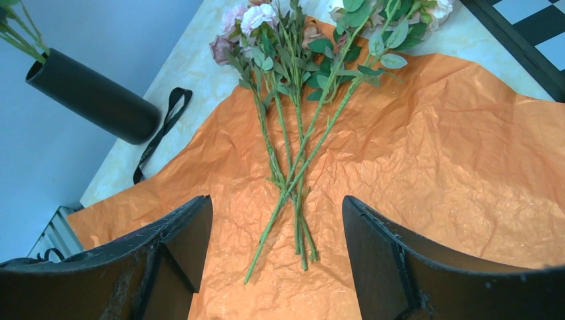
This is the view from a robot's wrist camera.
Input: Range to pixel (550, 159) in millimetres? Roughly is fine.
Output: Approx. 260 mm
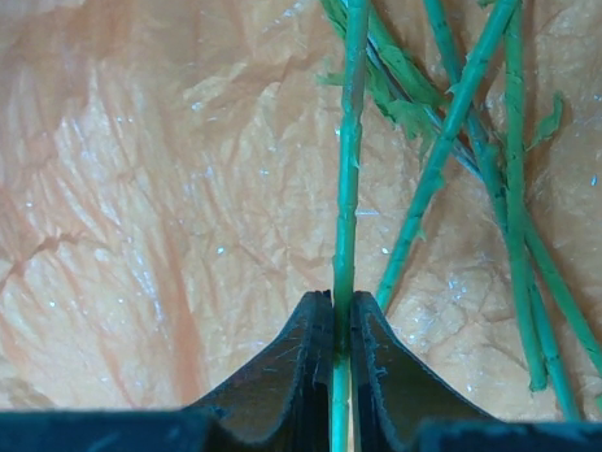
Input: Range to pixel (162, 369) in millimetres? Roughly is fine.
Output: Approx. 264 mm
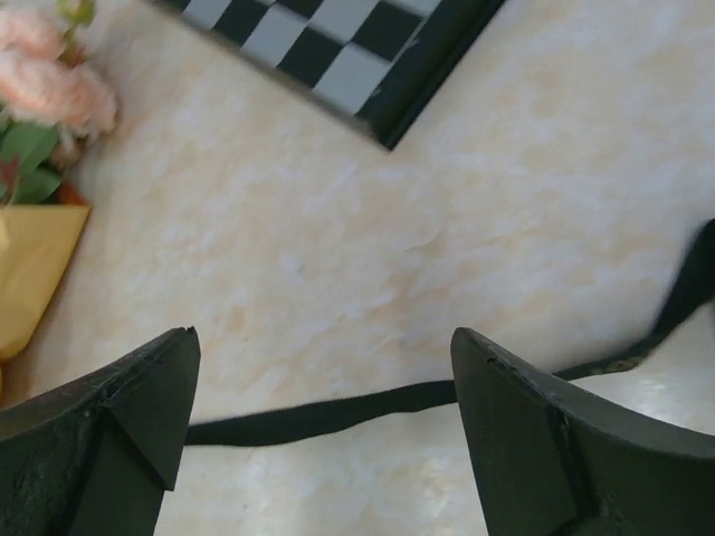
Input: Range to pixel (121, 462) in millimetres? Roughly is fine.
Output: Approx. 92 mm
